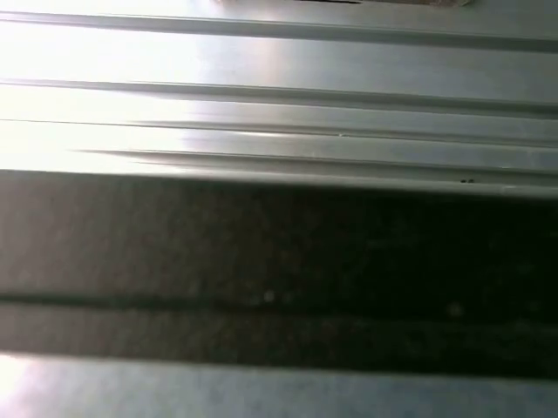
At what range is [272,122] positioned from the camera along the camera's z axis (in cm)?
20.1

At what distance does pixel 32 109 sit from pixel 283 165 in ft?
0.489

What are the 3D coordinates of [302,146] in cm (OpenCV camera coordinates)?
(1.4, -3.8, 20.1)

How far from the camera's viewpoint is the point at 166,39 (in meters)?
0.201

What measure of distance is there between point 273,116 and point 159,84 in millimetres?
69

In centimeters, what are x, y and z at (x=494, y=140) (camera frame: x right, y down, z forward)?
(12.8, -4.2, 20.1)

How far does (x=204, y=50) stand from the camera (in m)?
0.201

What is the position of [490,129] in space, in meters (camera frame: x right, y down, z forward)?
(0.125, -0.049, 0.201)

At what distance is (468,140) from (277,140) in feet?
0.367

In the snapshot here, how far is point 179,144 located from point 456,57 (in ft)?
0.559

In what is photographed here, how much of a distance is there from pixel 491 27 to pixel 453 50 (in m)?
0.026

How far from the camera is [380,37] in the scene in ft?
0.665

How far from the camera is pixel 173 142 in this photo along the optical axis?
19.9cm

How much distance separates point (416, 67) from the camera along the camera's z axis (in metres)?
0.202

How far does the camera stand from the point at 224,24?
0.661ft

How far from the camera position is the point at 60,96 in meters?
0.199

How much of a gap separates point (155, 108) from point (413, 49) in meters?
0.155

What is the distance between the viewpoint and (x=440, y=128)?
0.201m
